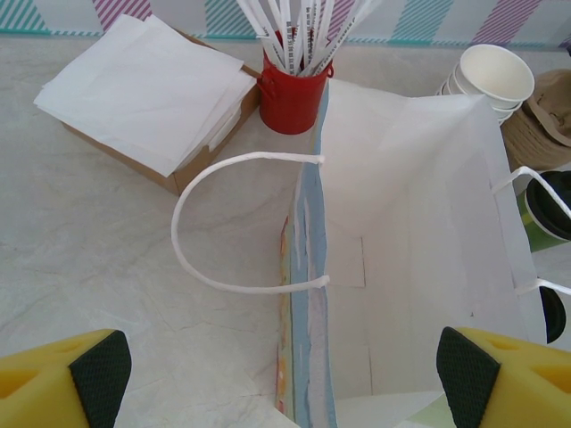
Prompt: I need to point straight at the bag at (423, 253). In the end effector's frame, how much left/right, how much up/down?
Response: 12.2cm right / 8.9cm down

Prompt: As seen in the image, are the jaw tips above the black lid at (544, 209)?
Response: no

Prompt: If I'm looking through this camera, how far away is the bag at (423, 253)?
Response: 29.9cm

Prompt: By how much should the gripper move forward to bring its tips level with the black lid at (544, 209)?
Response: 28.9cm

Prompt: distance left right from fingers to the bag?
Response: 12.2cm right

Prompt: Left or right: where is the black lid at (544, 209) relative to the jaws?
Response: right

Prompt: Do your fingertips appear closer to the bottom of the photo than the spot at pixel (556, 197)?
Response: yes

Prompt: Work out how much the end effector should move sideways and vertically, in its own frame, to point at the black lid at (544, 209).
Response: 30.1cm right / 9.5cm down

